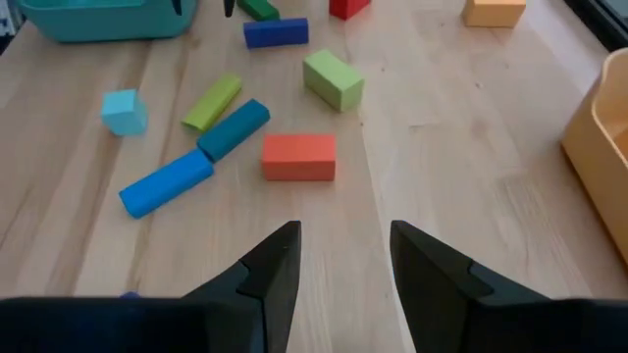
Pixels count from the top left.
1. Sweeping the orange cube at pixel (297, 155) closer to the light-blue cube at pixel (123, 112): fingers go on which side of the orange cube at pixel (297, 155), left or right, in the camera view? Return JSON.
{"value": "right"}
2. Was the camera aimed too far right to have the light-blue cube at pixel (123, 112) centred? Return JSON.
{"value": "yes"}
